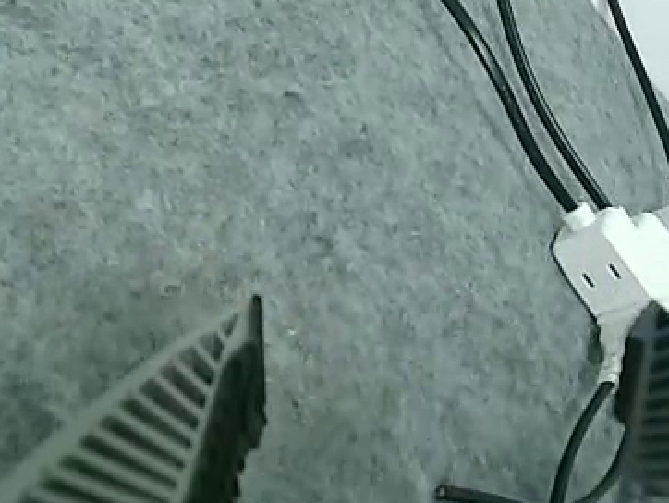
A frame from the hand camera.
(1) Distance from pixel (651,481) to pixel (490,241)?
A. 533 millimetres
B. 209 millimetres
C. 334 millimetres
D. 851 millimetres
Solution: B. 209 millimetres
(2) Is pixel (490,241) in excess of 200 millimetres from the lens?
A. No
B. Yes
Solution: B. Yes
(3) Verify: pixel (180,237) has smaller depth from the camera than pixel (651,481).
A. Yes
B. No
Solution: B. No
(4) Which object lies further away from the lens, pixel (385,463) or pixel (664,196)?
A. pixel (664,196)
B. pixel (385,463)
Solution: A. pixel (664,196)
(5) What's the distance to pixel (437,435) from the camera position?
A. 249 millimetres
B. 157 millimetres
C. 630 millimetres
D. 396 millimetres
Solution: A. 249 millimetres
